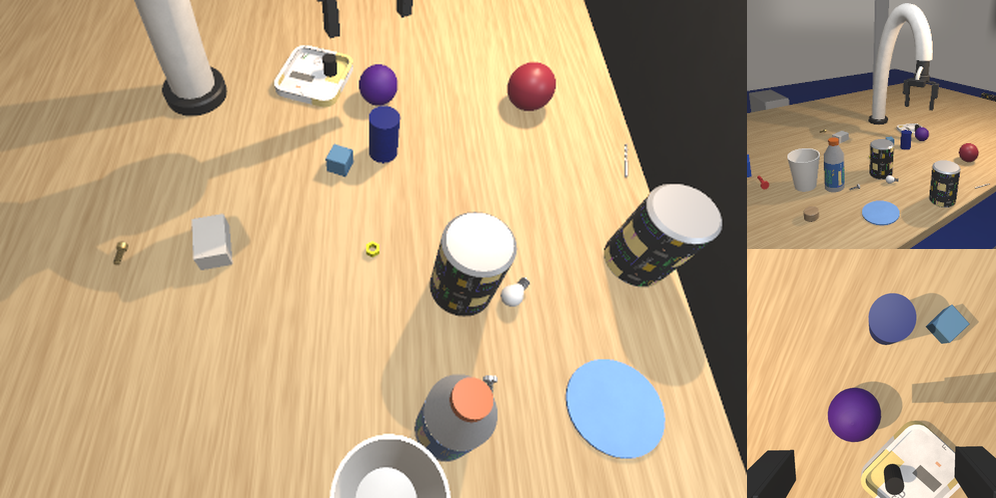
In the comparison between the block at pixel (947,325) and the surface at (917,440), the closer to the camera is the block at pixel (947,325).
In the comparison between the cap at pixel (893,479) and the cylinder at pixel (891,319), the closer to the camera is the cylinder.
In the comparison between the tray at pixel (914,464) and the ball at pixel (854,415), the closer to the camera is the ball.
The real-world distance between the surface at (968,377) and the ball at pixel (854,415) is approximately 146mm.
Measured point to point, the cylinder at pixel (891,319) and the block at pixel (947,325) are 73mm apart.
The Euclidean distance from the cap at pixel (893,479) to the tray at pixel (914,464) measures 40mm.
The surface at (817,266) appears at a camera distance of 226mm.
